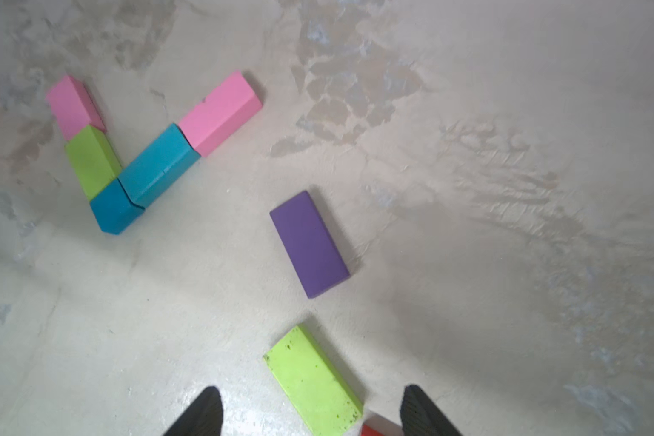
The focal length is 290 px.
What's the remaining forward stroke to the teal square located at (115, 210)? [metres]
0.145 metres
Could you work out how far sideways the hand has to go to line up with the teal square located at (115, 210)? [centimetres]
Left by 15.3 centimetres
